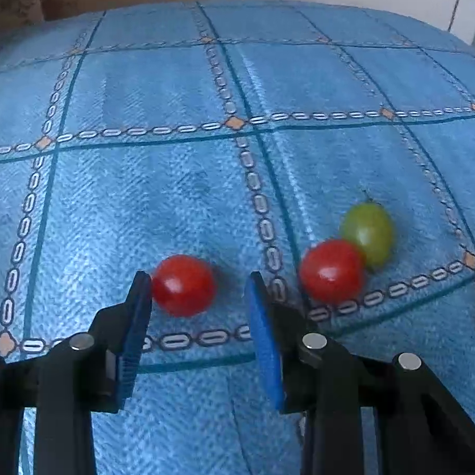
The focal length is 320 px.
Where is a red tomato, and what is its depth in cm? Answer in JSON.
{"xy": [183, 289], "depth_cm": 11.6}
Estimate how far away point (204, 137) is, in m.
0.195
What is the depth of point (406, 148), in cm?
19.1
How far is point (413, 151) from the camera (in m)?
0.190
